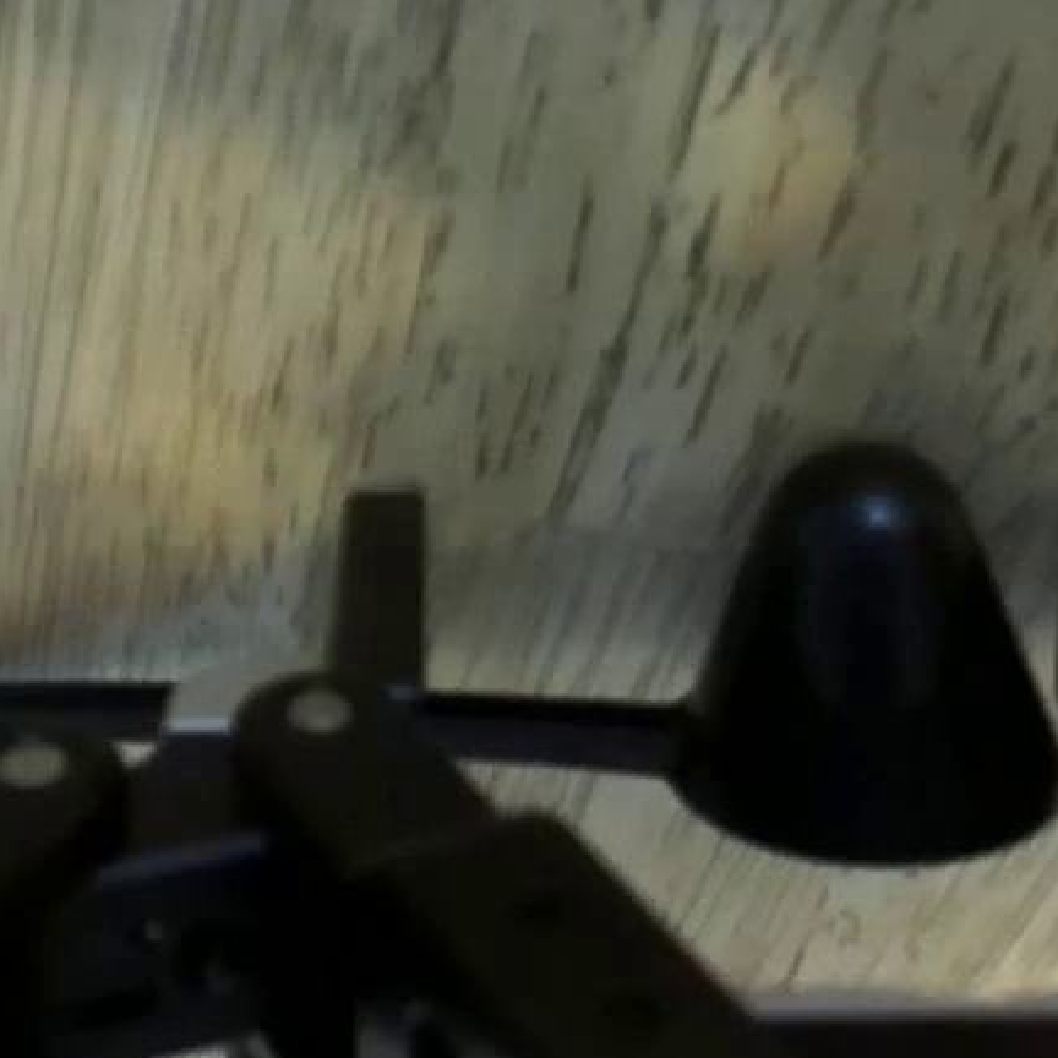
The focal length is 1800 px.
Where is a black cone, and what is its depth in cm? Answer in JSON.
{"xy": [868, 745], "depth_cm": 15.8}
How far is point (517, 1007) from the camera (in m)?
0.087
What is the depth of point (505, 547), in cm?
17.0
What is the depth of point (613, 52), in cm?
13.9
